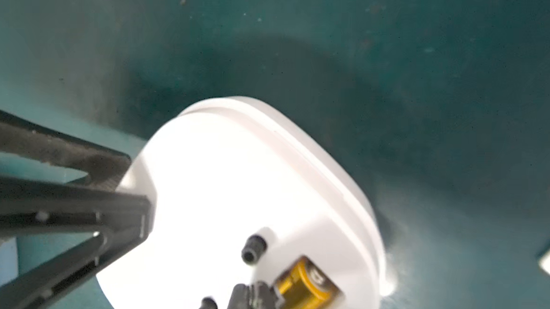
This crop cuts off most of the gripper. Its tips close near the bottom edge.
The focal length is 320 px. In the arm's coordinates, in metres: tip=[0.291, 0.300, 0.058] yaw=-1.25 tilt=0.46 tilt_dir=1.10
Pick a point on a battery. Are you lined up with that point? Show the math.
Battery: at (306, 291)
Going straight down, the gripper lands at: (252, 286)
Gap right in the picture ≈ 0.018 m
Gap up in the picture ≈ 0.003 m
Picture right, in the arm's axes = (cos(yaw), sin(yaw)) = (cos(-1.25), sin(-1.25)) = (0.315, -0.949)
Picture up, in the arm's axes = (-sin(yaw), cos(yaw)) = (0.949, 0.315)
Move = gap right * picture right + gap up * picture up = 0.018 * (0.315, -0.949) + 0.003 * (0.949, 0.315) = (0.009, -0.016) m
Target = tip + move = (0.291, 0.300) + (0.009, -0.016) = (0.300, 0.284) m
Length of the move = sqrt(0.009^2 + (-0.016)^2) = 0.018 m
Lined up (within 0.02 m)? 0.018 < 0.02, so yes
